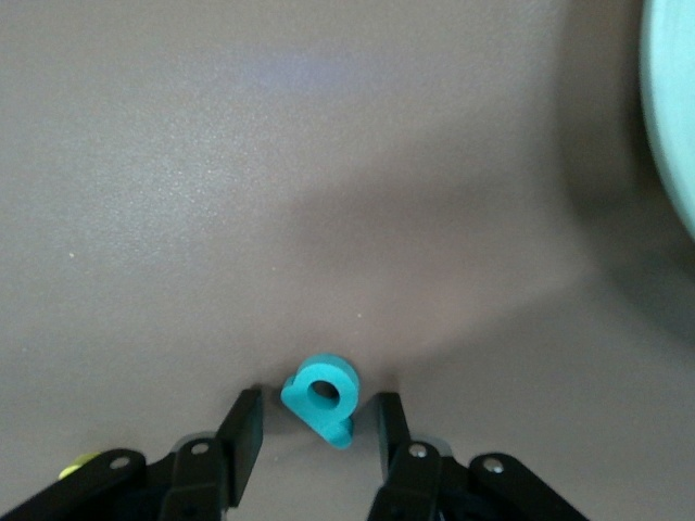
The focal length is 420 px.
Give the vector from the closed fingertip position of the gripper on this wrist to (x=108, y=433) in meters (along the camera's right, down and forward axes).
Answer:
(-0.085, 0.008, 0.001)

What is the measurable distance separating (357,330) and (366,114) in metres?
0.074

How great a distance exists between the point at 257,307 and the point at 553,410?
11.3cm

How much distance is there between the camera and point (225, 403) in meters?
0.159

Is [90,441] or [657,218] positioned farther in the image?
[90,441]

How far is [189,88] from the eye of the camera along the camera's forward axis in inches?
5.49

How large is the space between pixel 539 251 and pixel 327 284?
0.239 feet

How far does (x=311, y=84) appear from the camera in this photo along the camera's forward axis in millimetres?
137

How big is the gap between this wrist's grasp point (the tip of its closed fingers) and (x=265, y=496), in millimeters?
40

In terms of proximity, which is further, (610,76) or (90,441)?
(90,441)

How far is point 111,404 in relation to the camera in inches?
6.39

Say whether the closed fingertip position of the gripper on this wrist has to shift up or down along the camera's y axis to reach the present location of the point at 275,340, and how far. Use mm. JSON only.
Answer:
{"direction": "up", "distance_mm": 31}

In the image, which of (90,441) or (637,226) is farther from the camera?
(90,441)

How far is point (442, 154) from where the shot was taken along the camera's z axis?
0.138 metres

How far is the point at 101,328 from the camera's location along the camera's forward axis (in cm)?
15.7

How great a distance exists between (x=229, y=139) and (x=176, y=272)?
0.168ft

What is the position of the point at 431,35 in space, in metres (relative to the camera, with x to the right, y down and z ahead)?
(0.026, -0.072, 0.132)

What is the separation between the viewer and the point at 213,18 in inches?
5.32

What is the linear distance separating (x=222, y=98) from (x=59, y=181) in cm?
6.7

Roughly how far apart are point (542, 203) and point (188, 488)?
12.9 centimetres

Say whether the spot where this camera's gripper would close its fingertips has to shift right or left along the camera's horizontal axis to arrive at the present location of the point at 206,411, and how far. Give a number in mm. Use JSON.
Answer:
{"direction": "left", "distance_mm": 44}

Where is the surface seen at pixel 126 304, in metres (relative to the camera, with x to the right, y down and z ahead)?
(-0.083, 0.016, 0.154)

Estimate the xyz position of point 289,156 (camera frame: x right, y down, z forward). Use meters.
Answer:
(-0.020, -0.035, 0.141)

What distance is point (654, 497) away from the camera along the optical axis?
0.155 meters

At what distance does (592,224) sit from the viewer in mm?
138
